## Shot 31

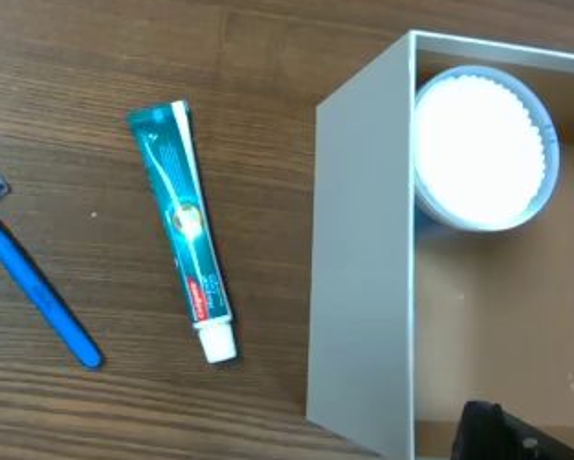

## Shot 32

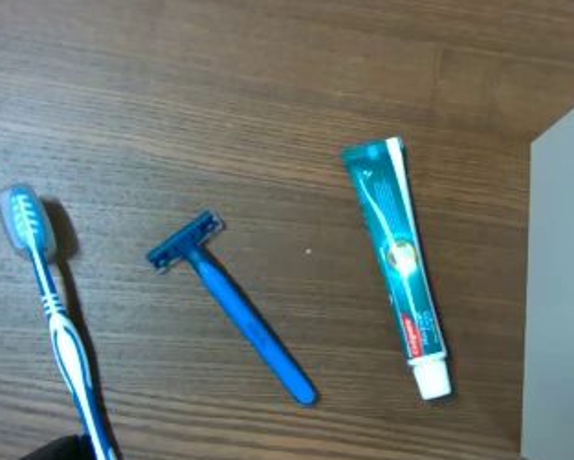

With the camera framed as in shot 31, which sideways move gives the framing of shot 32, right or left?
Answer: Left.
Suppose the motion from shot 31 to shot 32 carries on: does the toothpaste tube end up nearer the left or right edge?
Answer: Right.
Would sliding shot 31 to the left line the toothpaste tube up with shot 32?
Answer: No.
